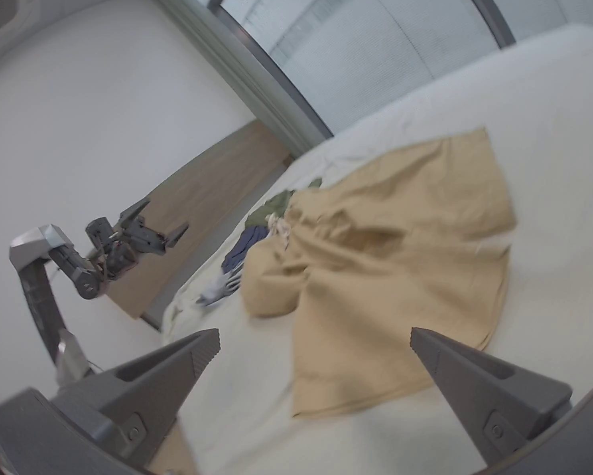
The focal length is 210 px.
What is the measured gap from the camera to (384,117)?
0.768 meters

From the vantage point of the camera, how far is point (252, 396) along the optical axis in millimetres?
208

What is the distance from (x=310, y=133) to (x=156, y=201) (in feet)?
3.726

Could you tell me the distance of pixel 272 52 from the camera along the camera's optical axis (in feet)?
4.274

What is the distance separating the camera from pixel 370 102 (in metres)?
1.252

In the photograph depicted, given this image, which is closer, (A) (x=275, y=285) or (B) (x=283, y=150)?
(A) (x=275, y=285)

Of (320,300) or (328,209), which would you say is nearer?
(320,300)

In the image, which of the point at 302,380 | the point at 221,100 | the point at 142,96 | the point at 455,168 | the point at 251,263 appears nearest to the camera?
the point at 302,380

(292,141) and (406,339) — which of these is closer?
(406,339)

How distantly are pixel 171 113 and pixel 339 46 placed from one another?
1228 millimetres

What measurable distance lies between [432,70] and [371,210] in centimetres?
138.6

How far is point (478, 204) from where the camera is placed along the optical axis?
164 mm

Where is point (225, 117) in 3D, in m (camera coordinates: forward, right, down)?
(1.372, -0.544, -0.884)

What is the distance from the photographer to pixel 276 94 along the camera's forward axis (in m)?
1.315

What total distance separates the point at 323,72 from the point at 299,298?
1.651 metres

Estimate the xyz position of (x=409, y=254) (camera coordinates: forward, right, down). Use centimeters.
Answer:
(19.6, 11.7, 1.8)

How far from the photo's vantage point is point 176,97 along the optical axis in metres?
1.169

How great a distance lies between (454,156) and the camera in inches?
9.59

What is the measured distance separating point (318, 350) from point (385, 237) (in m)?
0.139

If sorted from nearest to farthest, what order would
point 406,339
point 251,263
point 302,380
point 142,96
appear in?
point 406,339 < point 302,380 < point 251,263 < point 142,96

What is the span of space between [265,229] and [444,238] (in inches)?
19.79

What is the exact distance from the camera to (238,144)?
134.8 cm

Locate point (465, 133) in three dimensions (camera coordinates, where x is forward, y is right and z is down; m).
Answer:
(0.256, 0.285, -0.175)
